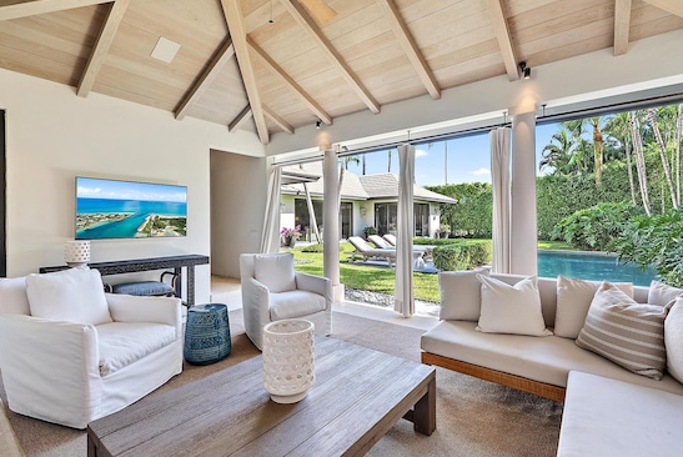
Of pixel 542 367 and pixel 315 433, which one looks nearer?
pixel 315 433

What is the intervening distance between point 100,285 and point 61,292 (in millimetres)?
349

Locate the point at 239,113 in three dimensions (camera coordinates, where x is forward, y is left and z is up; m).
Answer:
(5.45, 1.62, 1.85)

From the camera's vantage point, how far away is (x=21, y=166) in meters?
3.78

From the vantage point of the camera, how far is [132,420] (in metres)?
1.48

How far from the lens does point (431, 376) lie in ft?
6.36

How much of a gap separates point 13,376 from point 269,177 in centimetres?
446

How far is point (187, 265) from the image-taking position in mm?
4569

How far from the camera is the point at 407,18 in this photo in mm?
3325

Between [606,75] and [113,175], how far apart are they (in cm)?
559

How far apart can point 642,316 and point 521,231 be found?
1.71m

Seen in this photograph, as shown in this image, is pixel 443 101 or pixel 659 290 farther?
pixel 443 101

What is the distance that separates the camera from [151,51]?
159 inches

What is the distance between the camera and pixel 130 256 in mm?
4615

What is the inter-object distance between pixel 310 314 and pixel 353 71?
2906mm

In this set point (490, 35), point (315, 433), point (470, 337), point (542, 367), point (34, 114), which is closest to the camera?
point (315, 433)

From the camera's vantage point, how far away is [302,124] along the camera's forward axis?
5.59 metres

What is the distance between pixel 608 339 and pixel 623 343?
8 cm

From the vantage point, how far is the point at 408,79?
4.04 m

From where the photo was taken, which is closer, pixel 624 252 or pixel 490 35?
pixel 490 35

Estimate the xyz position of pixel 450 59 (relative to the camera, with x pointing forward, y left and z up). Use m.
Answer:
(3.63, -1.18, 1.84)

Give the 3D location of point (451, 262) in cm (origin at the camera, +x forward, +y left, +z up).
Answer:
(659, -215, -66)

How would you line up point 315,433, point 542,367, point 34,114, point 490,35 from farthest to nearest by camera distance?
point 34,114 > point 490,35 > point 542,367 > point 315,433
